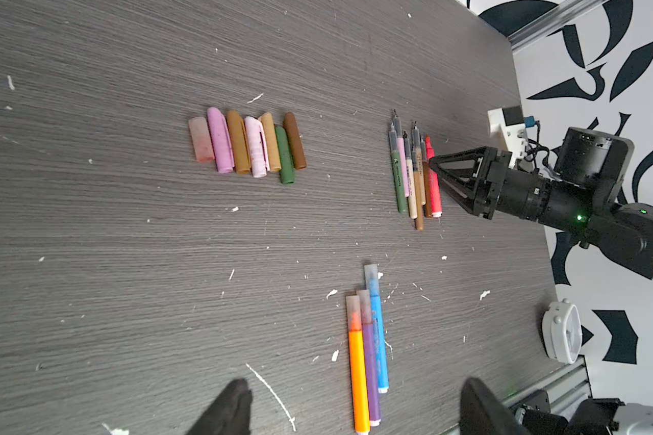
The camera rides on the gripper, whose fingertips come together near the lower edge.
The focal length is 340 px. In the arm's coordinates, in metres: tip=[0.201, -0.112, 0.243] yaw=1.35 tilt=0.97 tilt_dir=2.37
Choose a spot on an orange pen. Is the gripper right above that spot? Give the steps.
Orange pen: at (355, 338)
Spot straight below the gripper: (167, 351)
Offset right in the picture ≈ 0.186 m
Offset up in the picture ≈ 0.004 m
Picture right, in the arm's axes = (cos(yaw), sin(yaw)) = (cos(1.35), sin(1.35)) = (0.219, 0.976)
Picture up, in the arm's axes = (-sin(yaw), cos(yaw)) = (-0.976, 0.219)
Move = offset right · picture right + offset up · picture up = 0.186 · (0.219, 0.976) + 0.004 · (-0.976, 0.219) = (0.037, 0.182) m
Goal = tip + move = (0.201, -0.112) + (0.037, 0.182) = (0.238, 0.070) m
Length of the move = √(0.037² + 0.182²) = 0.186 m
Lined up (within 0.02 m)? 0.186 ≥ 0.02, so no
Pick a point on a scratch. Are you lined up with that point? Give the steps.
Scratch: at (291, 417)
Spot straight below the gripper: (167, 351)
Offset right in the picture ≈ 0.116 m
Offset up in the picture ≈ -0.061 m
Picture right, in the arm's axes = (cos(yaw), sin(yaw)) = (cos(1.35), sin(1.35)) = (0.219, 0.976)
Picture up, in the arm's axes = (-sin(yaw), cos(yaw)) = (-0.976, 0.219)
Move = offset right · picture right + offset up · picture up = 0.116 · (0.219, 0.976) + (-0.061) · (-0.976, 0.219) = (0.085, 0.100) m
Goal = tip + move = (0.201, -0.112) + (0.085, 0.100) = (0.286, -0.012) m
Length of the move = √(0.085² + 0.100²) = 0.131 m
Lined up (within 0.02 m)? 0.131 ≥ 0.02, so no
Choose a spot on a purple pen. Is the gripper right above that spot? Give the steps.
Purple pen: at (362, 293)
Spot straight below the gripper: (167, 351)
Offset right in the picture ≈ 0.196 m
Offset up in the picture ≈ 0.049 m
Picture right, in the arm's axes = (cos(yaw), sin(yaw)) = (cos(1.35), sin(1.35)) = (0.219, 0.976)
Picture up, in the arm's axes = (-sin(yaw), cos(yaw)) = (-0.976, 0.219)
Move = offset right · picture right + offset up · picture up = 0.196 · (0.219, 0.976) + 0.049 · (-0.976, 0.219) = (-0.005, 0.202) m
Goal = tip + move = (0.201, -0.112) + (-0.005, 0.202) = (0.196, 0.090) m
Length of the move = √((-0.005)² + 0.202²) = 0.202 m
Lined up (within 0.02 m)? 0.202 ≥ 0.02, so no
